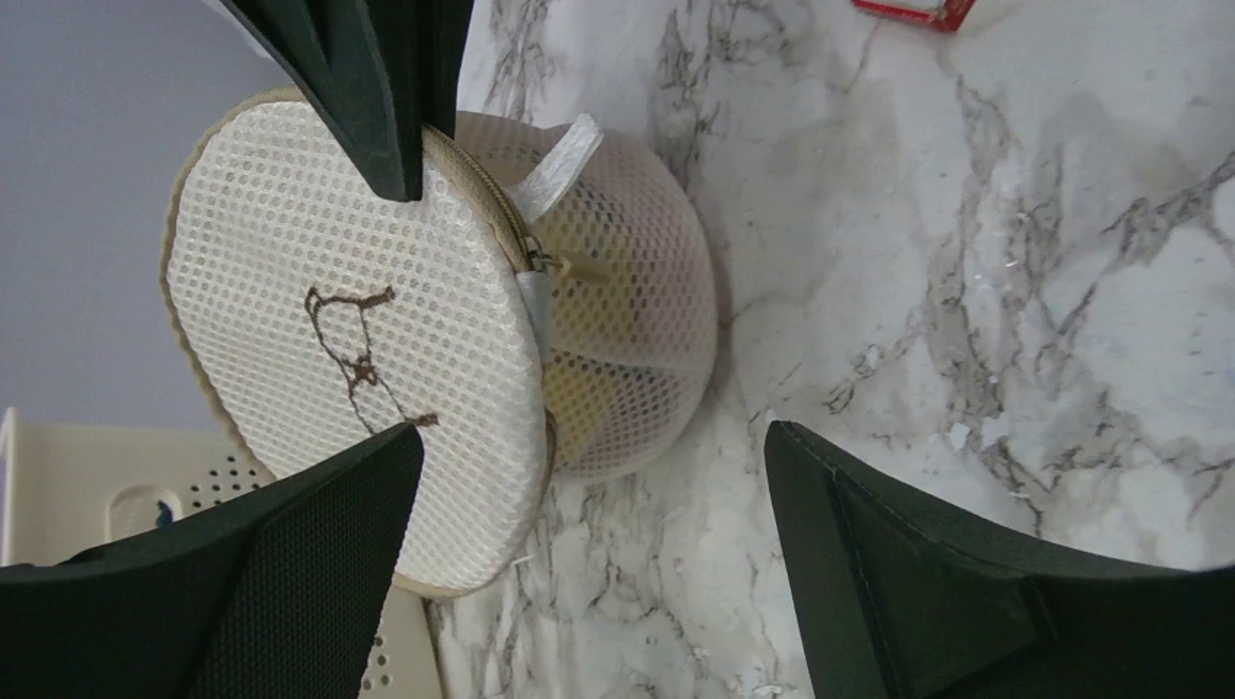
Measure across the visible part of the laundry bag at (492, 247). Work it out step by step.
True span ≈ 19.0 cm
Opposite edges: (235, 439), (637, 140)
Apparent span = √((637 − 235)² + (439 − 140)²) = 501 px
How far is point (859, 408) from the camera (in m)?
0.222
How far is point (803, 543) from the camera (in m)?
0.121
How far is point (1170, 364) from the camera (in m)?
0.167
